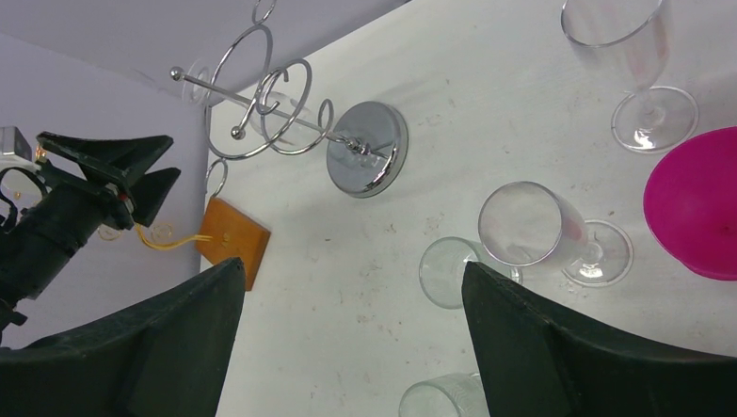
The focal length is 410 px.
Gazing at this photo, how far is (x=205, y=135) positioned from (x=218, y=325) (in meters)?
0.908

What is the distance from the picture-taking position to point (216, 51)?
0.769 metres

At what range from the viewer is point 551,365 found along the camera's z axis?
0.082 metres

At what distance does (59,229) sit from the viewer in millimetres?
387

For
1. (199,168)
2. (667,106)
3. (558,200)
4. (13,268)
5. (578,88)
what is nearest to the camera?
(558,200)

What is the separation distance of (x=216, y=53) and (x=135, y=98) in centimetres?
22.5

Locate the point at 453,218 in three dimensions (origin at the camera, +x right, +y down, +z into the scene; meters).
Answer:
(0.107, 0.013, 0.520)

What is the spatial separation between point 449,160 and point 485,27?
0.590ft

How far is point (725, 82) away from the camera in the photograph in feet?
1.215

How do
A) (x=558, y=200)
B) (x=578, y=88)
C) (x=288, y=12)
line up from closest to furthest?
(x=558, y=200)
(x=578, y=88)
(x=288, y=12)

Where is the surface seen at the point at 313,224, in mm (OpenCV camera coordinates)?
(-91, 27, 680)

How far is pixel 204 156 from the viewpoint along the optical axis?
3.149 ft

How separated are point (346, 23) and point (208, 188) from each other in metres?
0.483

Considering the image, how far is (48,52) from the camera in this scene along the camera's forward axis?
2.419 feet

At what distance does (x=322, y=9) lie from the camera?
2.187ft

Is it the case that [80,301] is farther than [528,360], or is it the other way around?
[80,301]

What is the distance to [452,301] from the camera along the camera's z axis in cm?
37.6

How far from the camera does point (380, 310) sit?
564 mm

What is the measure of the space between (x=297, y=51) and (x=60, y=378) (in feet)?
2.595

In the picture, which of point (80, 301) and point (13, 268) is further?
point (80, 301)

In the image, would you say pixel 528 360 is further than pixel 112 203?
No

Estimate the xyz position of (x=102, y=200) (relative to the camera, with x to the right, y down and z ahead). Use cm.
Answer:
(-27.4, -0.8, 41.1)

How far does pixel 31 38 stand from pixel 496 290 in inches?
36.51
